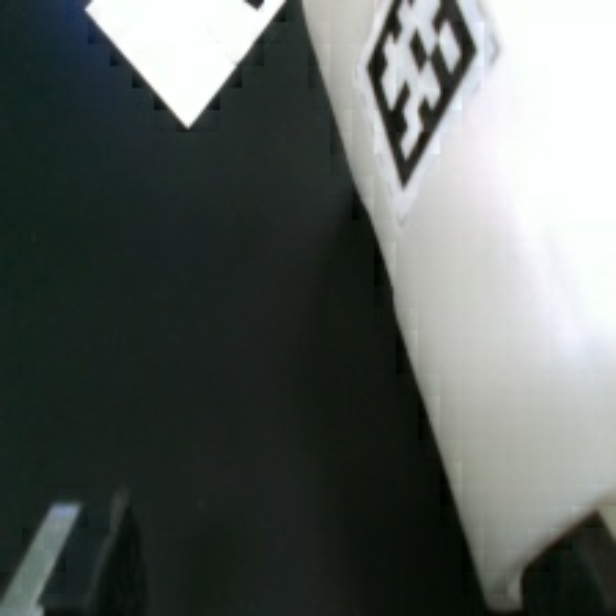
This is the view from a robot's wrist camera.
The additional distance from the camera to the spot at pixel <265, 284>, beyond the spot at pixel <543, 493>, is 89 mm.
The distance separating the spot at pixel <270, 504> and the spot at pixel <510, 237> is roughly 81 mm.
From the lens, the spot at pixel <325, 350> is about 138 mm away.
